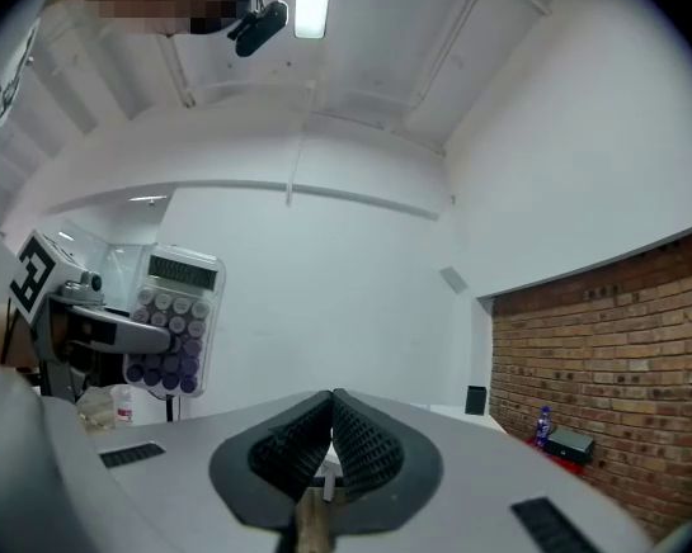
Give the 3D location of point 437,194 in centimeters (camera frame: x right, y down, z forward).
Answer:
(94.3, -84.8, 183.5)

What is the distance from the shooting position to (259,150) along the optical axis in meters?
1.633

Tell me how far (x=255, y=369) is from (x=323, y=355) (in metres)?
0.493

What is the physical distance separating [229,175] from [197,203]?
39.5 cm

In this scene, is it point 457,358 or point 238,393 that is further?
point 457,358

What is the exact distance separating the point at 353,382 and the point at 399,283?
842 mm

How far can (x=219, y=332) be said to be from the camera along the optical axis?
3.886ft

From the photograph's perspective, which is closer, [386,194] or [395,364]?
[395,364]

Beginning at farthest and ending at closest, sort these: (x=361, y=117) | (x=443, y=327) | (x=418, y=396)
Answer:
(x=361, y=117) > (x=443, y=327) > (x=418, y=396)

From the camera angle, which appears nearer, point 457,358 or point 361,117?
point 457,358

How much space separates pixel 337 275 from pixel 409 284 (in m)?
0.601

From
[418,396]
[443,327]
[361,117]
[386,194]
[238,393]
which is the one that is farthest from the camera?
[361,117]

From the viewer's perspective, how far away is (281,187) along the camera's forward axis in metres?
1.580

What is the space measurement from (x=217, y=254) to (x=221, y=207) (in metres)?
0.465

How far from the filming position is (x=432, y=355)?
4.630ft

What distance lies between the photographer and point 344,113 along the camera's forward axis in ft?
6.234

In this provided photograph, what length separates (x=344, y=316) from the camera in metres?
1.383

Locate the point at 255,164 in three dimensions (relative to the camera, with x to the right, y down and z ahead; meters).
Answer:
(-0.832, -1.084, 1.579)

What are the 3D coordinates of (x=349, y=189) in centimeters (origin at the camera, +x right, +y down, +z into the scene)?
(4.1, -77.5, 164.5)

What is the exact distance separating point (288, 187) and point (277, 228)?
40.4cm

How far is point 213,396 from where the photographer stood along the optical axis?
104.2 centimetres

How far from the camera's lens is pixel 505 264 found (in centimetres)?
120.4

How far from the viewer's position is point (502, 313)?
1315mm
